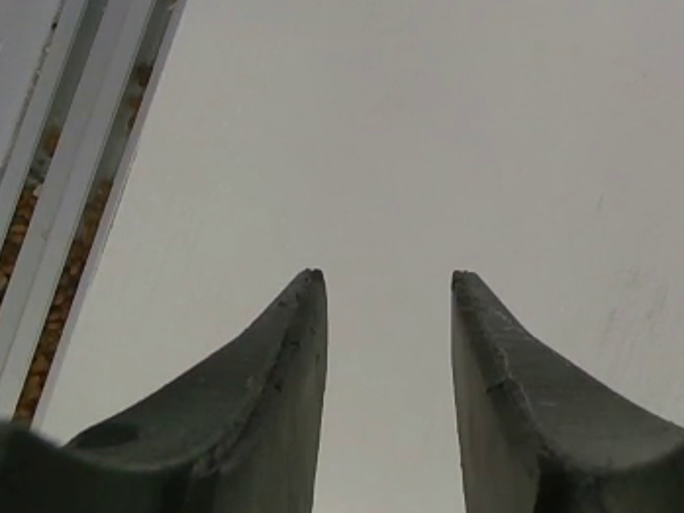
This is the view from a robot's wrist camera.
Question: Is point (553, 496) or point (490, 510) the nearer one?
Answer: point (553, 496)

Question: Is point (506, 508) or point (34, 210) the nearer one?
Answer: point (506, 508)

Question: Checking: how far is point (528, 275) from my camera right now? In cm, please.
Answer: 29.6

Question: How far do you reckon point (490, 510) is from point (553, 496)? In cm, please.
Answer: 3.7

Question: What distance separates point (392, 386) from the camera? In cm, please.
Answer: 30.0

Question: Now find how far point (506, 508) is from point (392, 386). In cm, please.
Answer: 22.5

